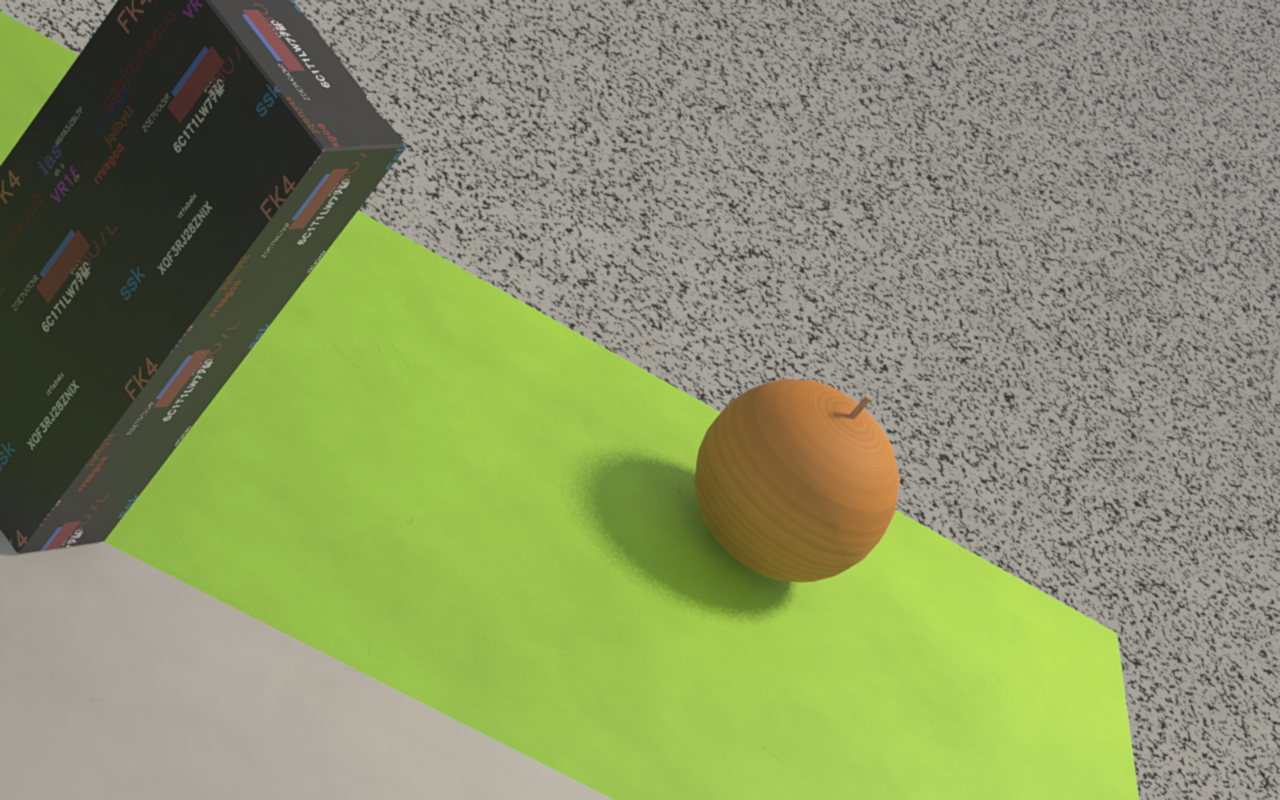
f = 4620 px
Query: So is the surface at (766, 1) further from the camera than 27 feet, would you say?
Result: no
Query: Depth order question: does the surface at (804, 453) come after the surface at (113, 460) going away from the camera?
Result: yes
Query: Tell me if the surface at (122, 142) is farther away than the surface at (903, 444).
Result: no
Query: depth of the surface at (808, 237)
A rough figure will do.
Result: About 11 feet from the camera.
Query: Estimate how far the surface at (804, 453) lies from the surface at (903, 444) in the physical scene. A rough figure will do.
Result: Around 6 feet.
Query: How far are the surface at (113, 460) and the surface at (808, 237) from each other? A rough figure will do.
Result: Roughly 7 feet in a straight line.
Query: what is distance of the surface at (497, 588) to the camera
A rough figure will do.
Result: It's 5 feet away.
